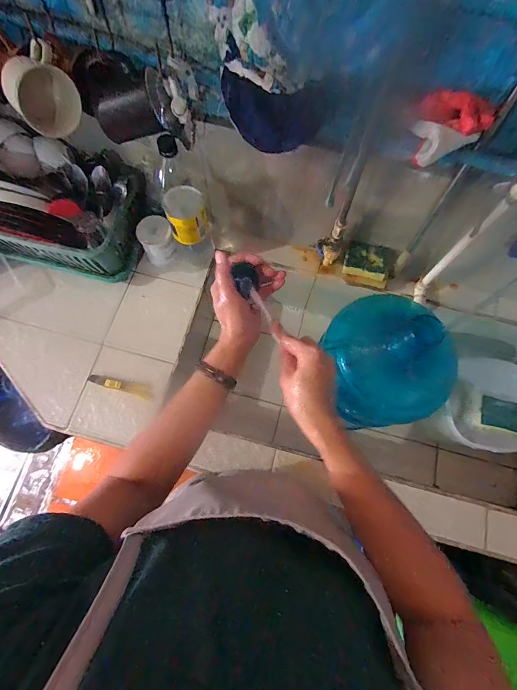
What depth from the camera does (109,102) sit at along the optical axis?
0.490 metres

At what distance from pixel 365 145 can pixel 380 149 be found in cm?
2.4

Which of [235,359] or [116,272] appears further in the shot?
[116,272]

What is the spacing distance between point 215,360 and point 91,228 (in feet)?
1.550

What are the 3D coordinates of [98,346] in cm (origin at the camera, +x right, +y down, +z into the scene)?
(-37.5, 0.3, 74.5)

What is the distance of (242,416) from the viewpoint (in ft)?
2.898

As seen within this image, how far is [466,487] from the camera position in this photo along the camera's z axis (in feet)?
3.046

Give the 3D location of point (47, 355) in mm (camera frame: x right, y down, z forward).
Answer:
(-494, 23, 744)

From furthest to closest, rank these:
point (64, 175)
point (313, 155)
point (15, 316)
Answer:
point (15, 316) > point (64, 175) > point (313, 155)

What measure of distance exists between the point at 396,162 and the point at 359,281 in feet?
0.912

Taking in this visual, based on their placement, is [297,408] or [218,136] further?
[218,136]

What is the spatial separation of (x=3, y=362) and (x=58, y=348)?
12.8 cm

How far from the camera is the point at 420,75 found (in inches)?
16.61

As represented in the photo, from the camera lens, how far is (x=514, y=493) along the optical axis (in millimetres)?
822

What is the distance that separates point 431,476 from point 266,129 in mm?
888

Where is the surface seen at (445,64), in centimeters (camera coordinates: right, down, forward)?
(23.9, -35.9, 40.8)

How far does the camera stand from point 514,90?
0.409 m

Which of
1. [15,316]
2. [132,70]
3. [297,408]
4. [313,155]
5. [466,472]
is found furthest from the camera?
[466,472]

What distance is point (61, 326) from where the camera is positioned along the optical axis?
0.760m

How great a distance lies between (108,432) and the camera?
70.8cm

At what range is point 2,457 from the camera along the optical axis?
1.431 metres

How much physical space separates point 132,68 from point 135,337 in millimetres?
497

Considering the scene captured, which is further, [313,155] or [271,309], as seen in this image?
[271,309]
